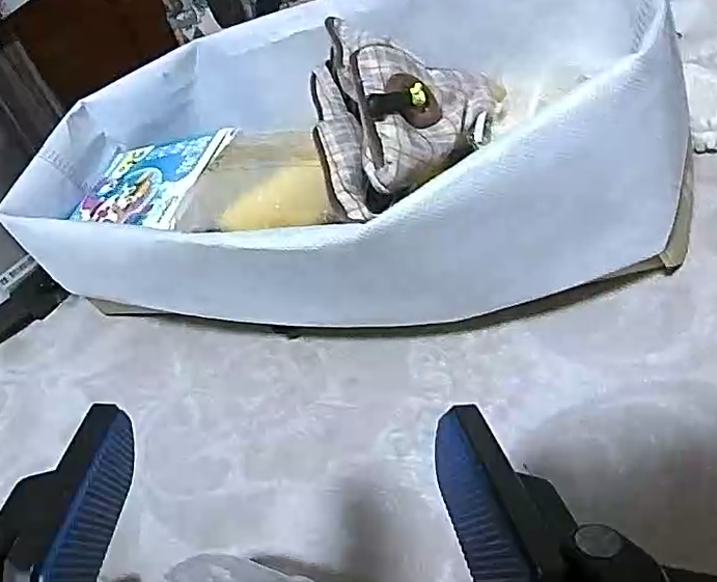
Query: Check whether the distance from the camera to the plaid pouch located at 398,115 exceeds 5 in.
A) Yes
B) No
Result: A) Yes
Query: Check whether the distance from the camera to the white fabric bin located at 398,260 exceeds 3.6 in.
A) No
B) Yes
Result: B) Yes
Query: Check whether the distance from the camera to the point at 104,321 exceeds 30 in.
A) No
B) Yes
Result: A) No
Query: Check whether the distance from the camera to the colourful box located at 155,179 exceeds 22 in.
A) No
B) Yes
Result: A) No
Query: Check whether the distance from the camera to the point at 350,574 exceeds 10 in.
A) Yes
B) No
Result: B) No
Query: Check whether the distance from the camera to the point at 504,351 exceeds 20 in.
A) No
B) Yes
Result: A) No
